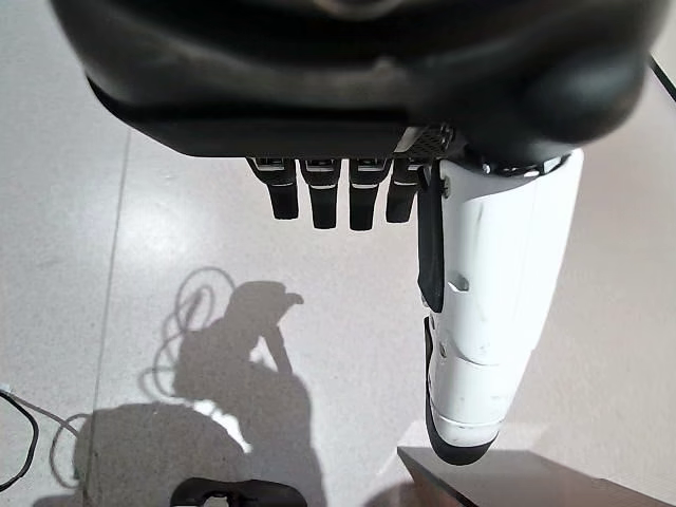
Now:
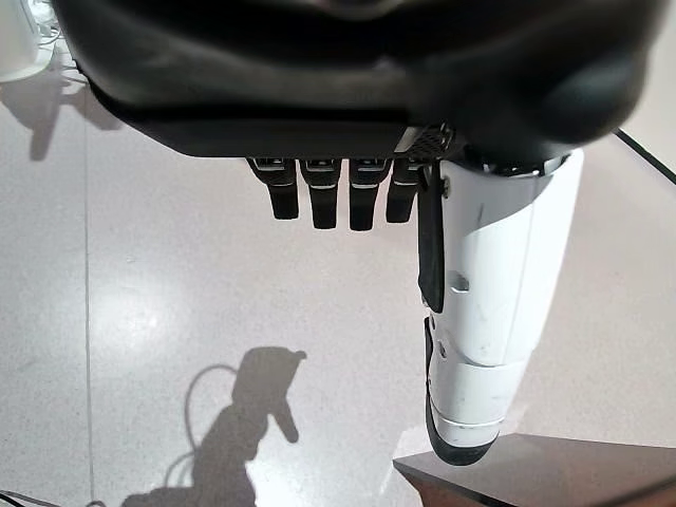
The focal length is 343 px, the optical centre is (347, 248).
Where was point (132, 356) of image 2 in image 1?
[155, 279]
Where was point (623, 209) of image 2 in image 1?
out of view
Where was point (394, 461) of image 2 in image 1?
[399, 448]
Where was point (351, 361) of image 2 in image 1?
[375, 337]
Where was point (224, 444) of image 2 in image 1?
[232, 389]
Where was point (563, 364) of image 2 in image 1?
[593, 393]
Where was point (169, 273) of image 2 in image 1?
[206, 200]
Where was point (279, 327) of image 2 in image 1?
[308, 284]
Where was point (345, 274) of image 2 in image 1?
[388, 244]
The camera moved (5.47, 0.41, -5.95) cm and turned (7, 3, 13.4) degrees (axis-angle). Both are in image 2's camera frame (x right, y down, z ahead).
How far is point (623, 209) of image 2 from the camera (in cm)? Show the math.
Same point in image 1: out of view, so can't triangulate
Depth ~ 105.8 cm
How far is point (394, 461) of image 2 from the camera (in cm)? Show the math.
Same point in image 1: (399, 448)
Lens distortion: small
Without the rotation = (399, 448) rotated by (-7, -3, -13.4) degrees = (437, 489)
Shift in x = 437 - 394 = 43 px
Pixels from centre = 437 - 347 = 90 px
Depth = (focal length * move right - pixels from centre * move ahead) / shift = (343 * 5.47 - 90 * (-5.95)) / 43 = (1876.21 - (-535.5)) / 43 = 2411.71 / 43 = 56.1 cm
